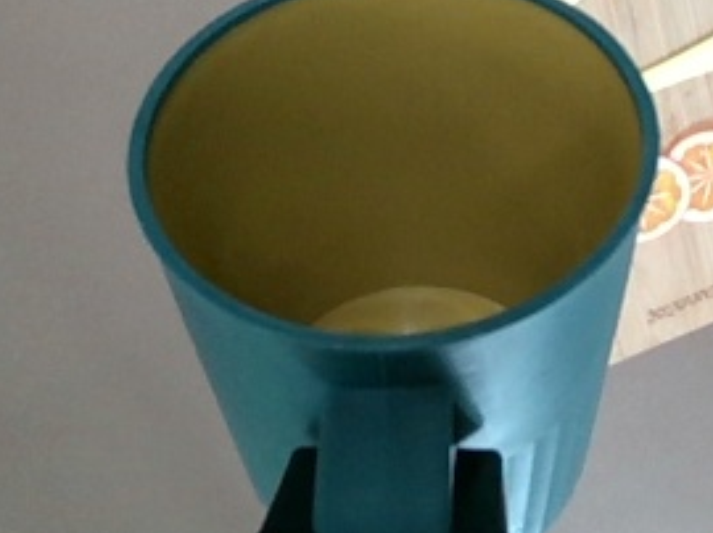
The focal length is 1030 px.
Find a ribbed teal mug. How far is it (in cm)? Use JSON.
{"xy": [392, 162], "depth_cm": 19.6}
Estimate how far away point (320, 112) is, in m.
0.186
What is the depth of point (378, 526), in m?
0.124
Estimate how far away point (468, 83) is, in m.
0.185
